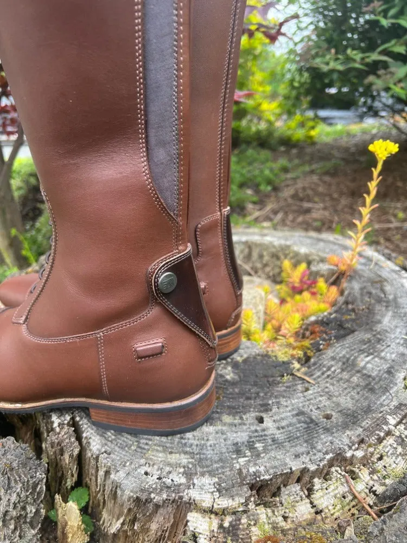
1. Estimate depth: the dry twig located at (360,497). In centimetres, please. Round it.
32 cm.
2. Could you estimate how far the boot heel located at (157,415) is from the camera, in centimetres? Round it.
33 cm.
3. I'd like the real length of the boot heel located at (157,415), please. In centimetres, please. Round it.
7 cm.
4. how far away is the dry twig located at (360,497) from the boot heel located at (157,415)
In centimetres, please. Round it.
13 cm.
